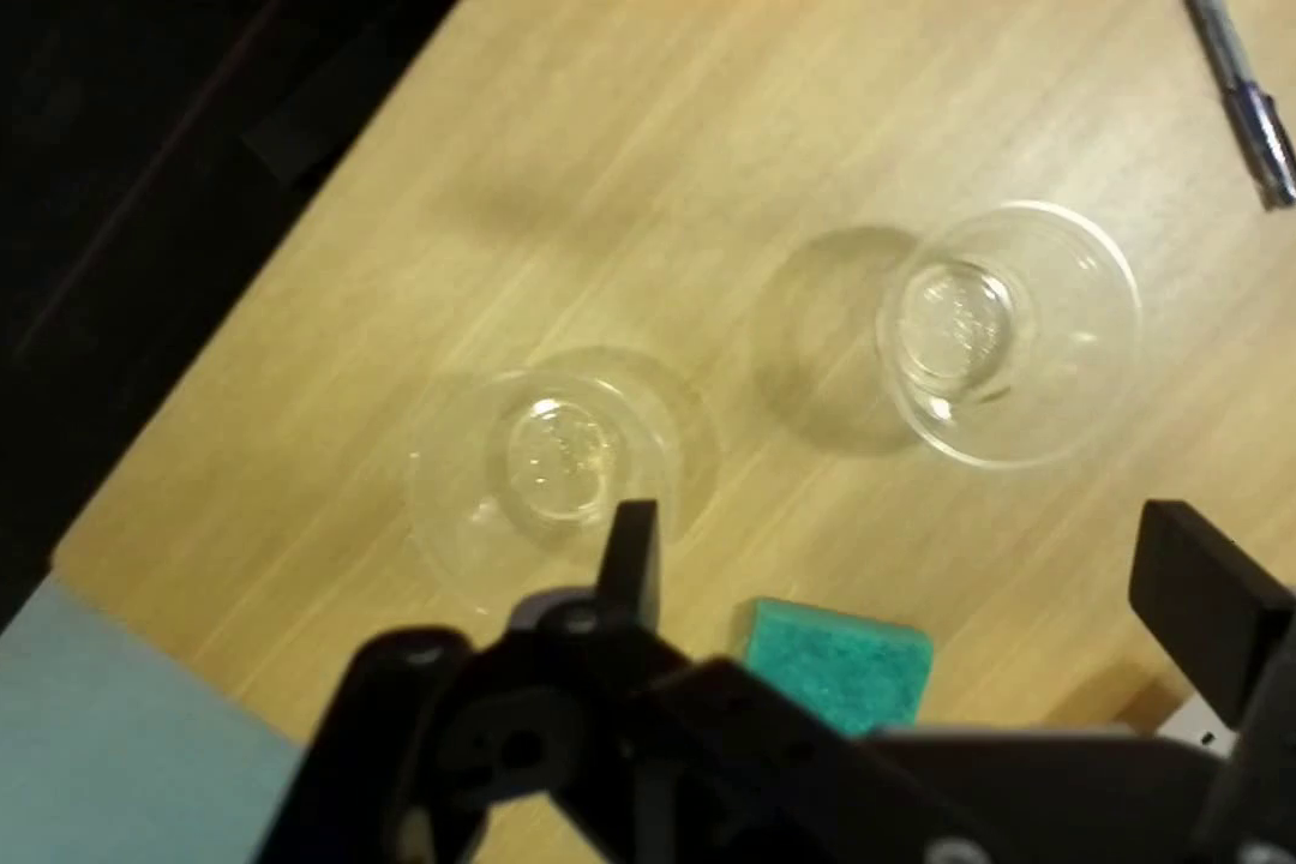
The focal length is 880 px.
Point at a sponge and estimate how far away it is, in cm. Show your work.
Position in the image: (847, 661)
Edges: (745, 652), (923, 690)
Span in pixels = √((923 - 745)² + (690 - 652)²) = 182 px
Real span ≈ 8.2 cm
Depth = focal length × real span / span in pixels = 880 × 8.2 / 182 = 39.6 cm
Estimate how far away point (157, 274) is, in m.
1.04
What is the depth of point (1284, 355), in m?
0.40
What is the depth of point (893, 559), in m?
0.41
